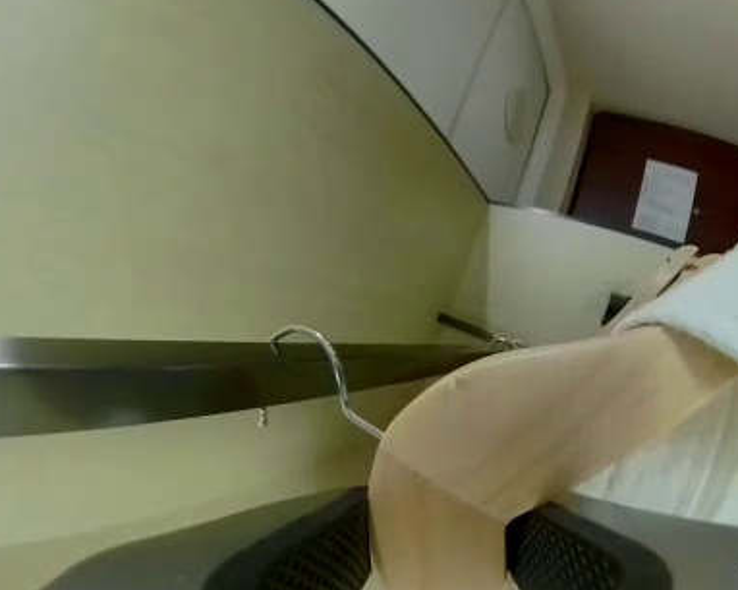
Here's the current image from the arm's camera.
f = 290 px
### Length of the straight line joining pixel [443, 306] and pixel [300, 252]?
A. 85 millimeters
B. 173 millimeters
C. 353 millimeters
C.

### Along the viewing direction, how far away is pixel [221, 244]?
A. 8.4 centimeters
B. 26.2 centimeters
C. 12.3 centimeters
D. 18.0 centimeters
B.

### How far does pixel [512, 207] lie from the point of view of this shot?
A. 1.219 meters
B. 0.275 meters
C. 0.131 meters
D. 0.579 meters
D.

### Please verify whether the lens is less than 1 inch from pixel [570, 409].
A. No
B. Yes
A.

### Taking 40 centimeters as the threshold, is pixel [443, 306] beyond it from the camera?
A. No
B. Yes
B.

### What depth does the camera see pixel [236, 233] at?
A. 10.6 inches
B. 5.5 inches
A.

